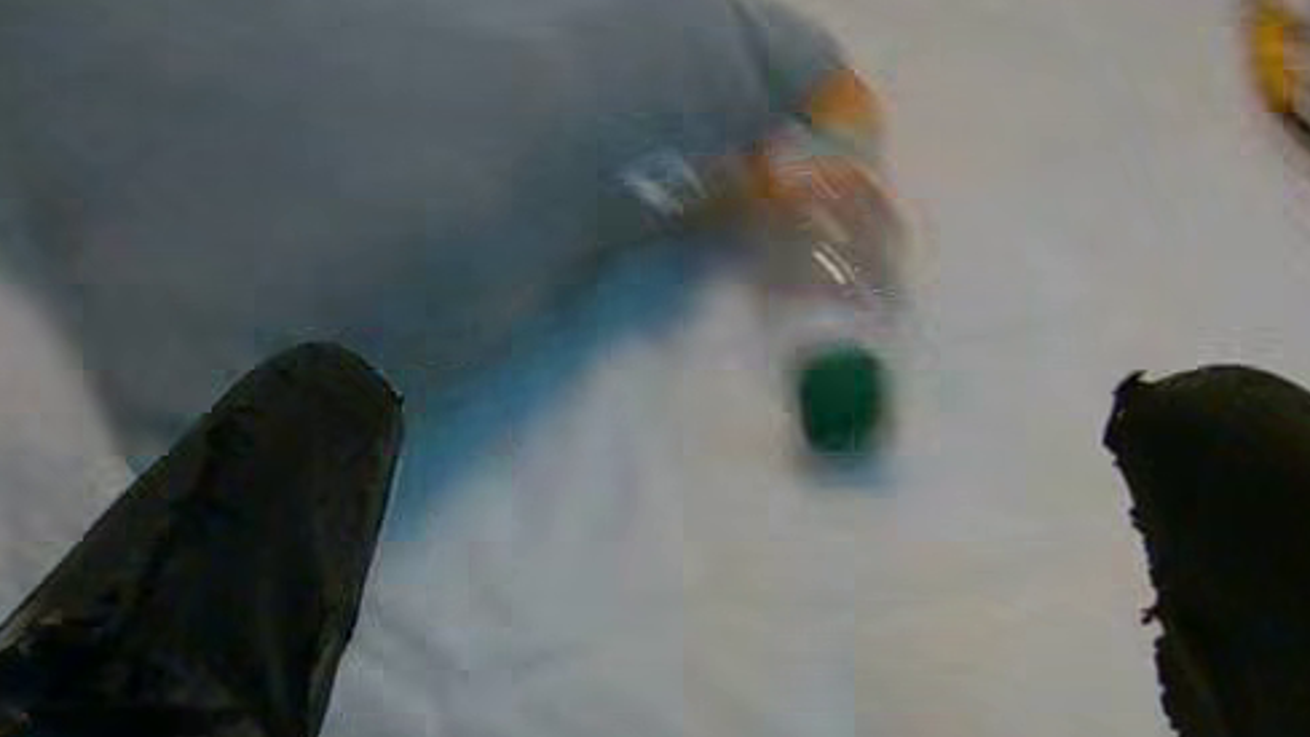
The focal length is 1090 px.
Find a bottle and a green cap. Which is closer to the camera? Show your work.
Bottle: at (829, 231), depth ~ 39.3 cm
Green cap: at (839, 381), depth ~ 33.2 cm
Depths: 33.2 < 39.3
Closer: green cap
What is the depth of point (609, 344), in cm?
38.7
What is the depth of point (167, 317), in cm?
27.6
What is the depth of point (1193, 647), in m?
0.088
